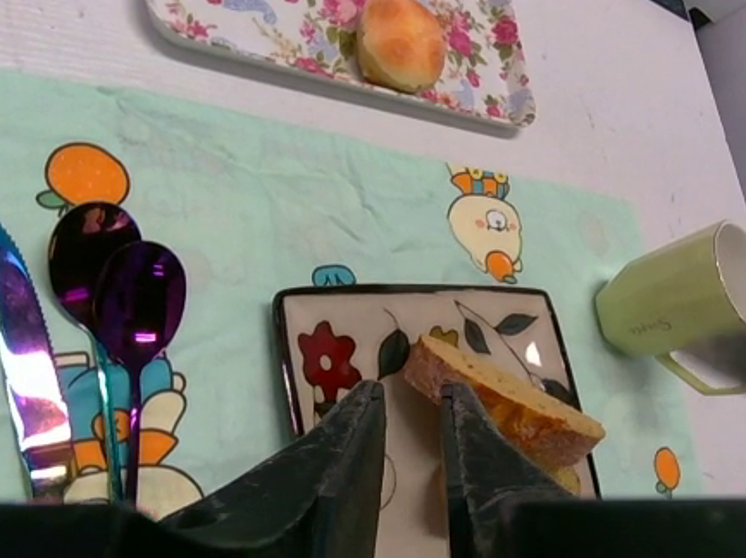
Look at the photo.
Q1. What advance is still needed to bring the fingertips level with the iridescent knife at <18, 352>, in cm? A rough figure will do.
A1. 8 cm

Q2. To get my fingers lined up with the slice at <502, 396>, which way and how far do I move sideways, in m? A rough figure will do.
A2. right: 0.04 m

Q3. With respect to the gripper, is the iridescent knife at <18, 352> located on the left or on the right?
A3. left

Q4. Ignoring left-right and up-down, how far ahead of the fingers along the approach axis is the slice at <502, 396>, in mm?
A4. 106 mm

